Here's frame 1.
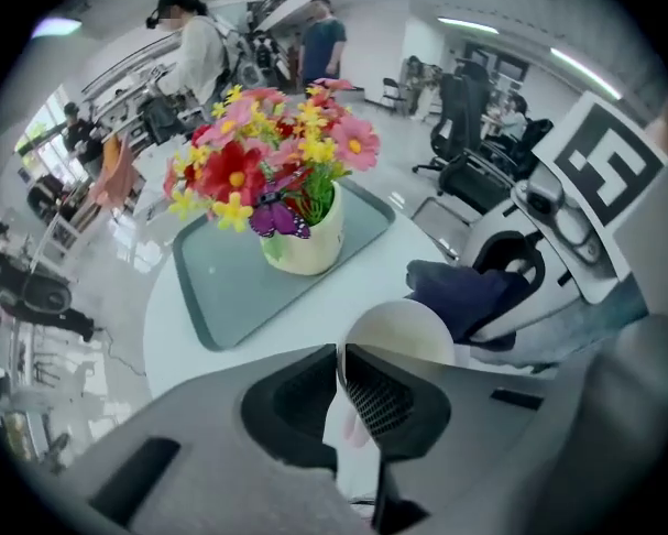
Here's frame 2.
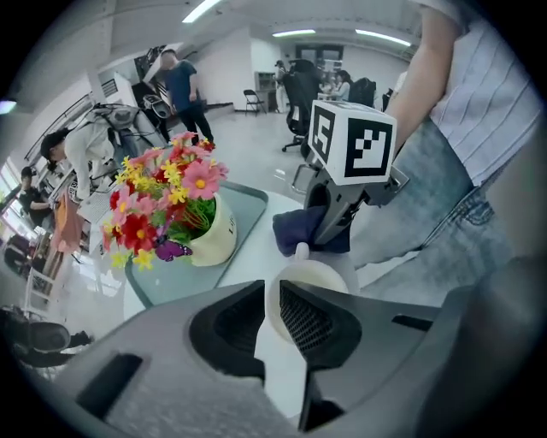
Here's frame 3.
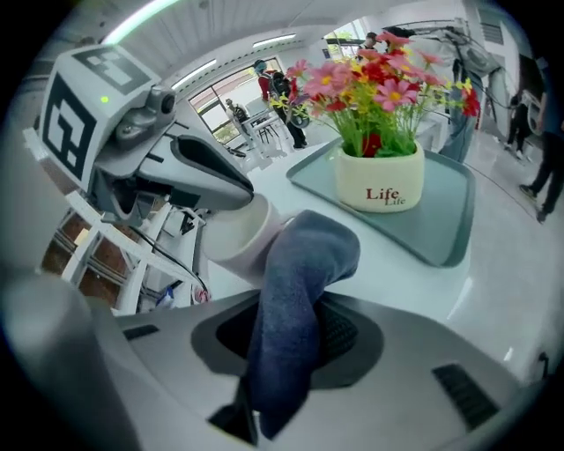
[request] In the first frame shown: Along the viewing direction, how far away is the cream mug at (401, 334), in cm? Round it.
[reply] 13 centimeters.
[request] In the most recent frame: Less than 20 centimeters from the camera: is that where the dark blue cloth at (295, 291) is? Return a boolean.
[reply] True
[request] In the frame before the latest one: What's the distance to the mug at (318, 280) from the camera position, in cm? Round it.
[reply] I'd estimate 12 centimeters.
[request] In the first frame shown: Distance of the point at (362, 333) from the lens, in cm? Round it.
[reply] Maybe 12 centimeters.
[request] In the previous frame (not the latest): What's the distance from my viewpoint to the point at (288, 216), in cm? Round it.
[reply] Looks like 20 centimeters.
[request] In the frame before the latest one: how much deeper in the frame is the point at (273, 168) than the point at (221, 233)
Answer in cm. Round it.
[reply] Just about 134 centimeters.
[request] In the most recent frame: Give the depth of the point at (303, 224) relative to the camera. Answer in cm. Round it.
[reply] Estimated at 11 centimeters.
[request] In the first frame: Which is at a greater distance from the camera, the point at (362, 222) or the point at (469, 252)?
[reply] The point at (362, 222).
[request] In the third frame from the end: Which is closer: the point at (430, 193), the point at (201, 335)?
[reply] The point at (201, 335) is closest.
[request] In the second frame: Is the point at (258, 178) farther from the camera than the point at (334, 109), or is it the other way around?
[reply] That's the point at (258, 178).
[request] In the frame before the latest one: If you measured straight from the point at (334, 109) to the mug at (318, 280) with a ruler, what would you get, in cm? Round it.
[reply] The distance is about 16 centimeters.
